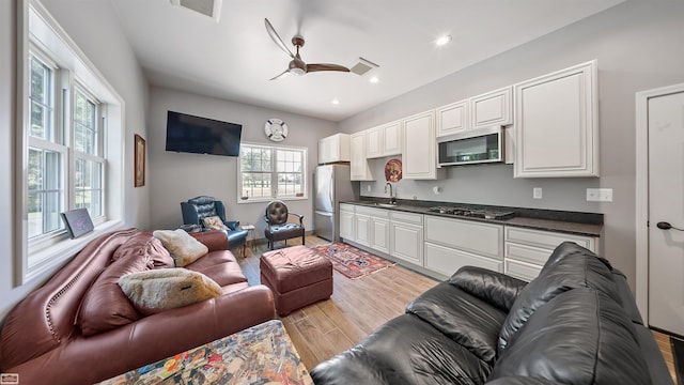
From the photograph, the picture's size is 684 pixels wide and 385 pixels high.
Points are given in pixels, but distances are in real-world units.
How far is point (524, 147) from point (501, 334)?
6.74 ft

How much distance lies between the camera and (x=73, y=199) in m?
1.61

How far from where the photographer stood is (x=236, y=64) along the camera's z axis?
294cm

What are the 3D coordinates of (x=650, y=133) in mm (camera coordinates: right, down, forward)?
(2594, -499, 1831)

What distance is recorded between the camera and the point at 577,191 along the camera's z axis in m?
2.22

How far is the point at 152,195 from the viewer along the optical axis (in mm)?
3596

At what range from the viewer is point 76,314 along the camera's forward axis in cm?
101

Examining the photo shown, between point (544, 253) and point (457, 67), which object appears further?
point (457, 67)

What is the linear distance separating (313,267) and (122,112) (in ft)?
8.34

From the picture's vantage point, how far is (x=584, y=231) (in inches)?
72.5

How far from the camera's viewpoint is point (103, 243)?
5.23 feet

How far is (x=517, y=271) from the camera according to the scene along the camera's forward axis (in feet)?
7.21

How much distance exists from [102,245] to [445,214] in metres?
3.28

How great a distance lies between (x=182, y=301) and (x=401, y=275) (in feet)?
8.41

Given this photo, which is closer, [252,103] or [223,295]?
[223,295]

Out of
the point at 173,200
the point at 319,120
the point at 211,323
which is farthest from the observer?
the point at 319,120

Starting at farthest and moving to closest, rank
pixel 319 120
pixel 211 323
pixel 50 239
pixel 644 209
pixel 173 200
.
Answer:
pixel 319 120, pixel 173 200, pixel 644 209, pixel 50 239, pixel 211 323

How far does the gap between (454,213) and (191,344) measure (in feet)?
9.49

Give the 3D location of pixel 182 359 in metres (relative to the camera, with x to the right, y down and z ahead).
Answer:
(-0.60, 0.63, 0.81)

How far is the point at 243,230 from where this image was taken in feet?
11.8

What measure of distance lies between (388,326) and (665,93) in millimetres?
2880

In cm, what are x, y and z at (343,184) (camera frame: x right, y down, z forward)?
(3, -17, 466)
